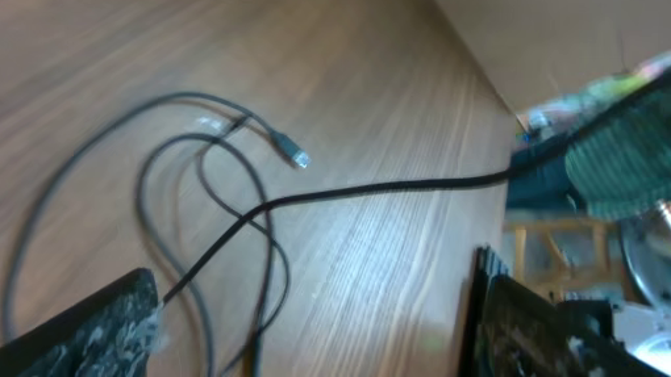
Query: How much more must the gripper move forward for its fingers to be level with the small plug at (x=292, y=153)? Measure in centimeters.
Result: It's 30.1 cm.
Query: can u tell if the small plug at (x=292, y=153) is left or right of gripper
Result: Confirmed: left.
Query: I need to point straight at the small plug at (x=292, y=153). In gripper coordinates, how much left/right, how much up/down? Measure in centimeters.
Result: Shift 3.4 cm left and 12.2 cm down.
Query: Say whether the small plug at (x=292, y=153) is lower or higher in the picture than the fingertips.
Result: The small plug at (x=292, y=153) is higher in the picture.
